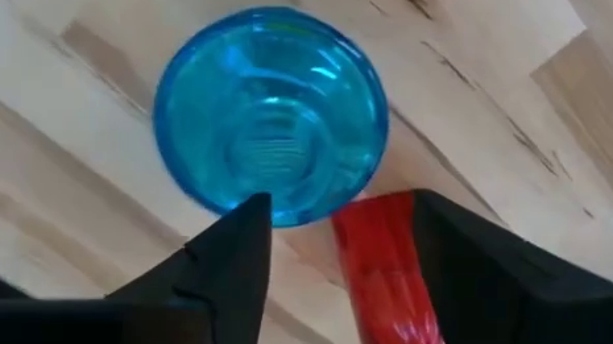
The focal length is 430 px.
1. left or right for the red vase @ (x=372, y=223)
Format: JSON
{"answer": "right"}
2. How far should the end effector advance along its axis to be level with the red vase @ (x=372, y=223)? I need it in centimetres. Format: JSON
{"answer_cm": 8.8}
